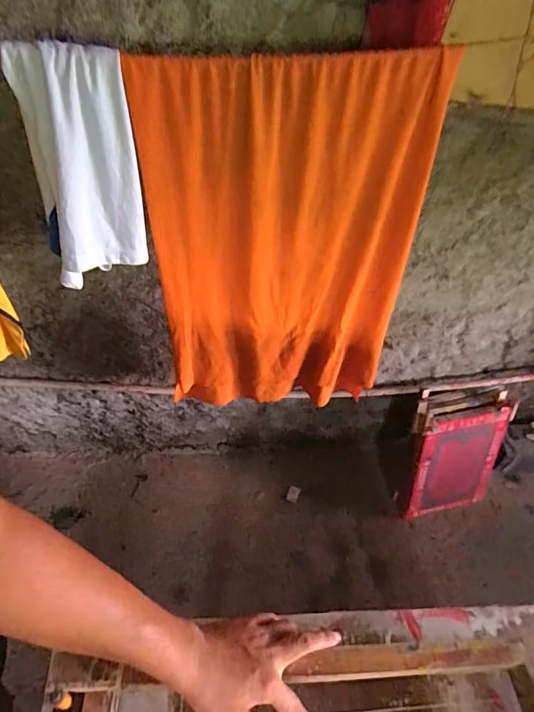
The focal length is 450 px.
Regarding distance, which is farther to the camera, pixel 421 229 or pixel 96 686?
pixel 421 229

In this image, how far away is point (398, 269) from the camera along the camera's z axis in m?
0.94

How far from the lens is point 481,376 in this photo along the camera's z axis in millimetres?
1387

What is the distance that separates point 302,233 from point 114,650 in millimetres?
708

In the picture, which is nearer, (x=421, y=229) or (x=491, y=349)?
(x=421, y=229)

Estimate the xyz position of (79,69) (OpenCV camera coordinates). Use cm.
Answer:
(-26.0, -39.8, 62.4)

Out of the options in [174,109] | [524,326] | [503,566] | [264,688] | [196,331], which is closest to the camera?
[264,688]

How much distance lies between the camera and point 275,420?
1503 millimetres

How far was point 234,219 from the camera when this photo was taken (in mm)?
849

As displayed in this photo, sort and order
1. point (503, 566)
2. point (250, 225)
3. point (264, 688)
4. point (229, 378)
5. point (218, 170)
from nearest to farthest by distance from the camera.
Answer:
1. point (264, 688)
2. point (218, 170)
3. point (250, 225)
4. point (229, 378)
5. point (503, 566)

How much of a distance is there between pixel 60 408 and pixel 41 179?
79.2cm

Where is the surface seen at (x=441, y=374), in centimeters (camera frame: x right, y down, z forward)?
(54.6, 5.9, 140.5)

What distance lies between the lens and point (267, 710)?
0.48 meters

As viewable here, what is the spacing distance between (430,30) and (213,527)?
1431 millimetres

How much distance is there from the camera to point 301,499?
5.088 ft

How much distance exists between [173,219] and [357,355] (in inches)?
20.54

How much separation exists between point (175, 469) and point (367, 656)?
3.775ft

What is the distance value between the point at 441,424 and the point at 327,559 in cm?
57.6

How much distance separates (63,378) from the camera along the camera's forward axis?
4.115 ft

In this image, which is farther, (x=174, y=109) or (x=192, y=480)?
(x=192, y=480)

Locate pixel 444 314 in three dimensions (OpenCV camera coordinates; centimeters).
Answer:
(48.1, -11.1, 122.0)

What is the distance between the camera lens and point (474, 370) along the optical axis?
4.567 feet

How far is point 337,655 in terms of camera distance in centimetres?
50.0
